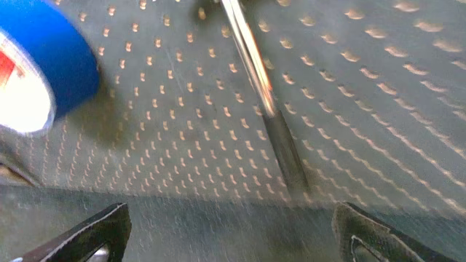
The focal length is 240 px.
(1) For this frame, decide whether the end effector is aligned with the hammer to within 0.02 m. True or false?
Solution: False
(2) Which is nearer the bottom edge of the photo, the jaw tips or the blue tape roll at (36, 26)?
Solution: The jaw tips
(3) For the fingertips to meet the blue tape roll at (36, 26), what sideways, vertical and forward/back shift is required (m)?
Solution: Left: 0.135 m, up: 0.062 m, forward: 0.101 m
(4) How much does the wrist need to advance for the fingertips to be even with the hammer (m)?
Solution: 0.103 m
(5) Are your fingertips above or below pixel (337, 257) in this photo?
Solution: Above
